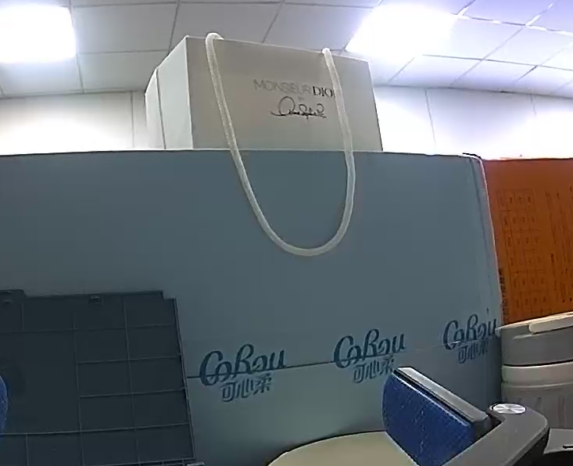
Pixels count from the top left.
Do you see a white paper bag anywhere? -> Yes
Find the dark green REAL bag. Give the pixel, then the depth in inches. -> No dark green REAL bag visible
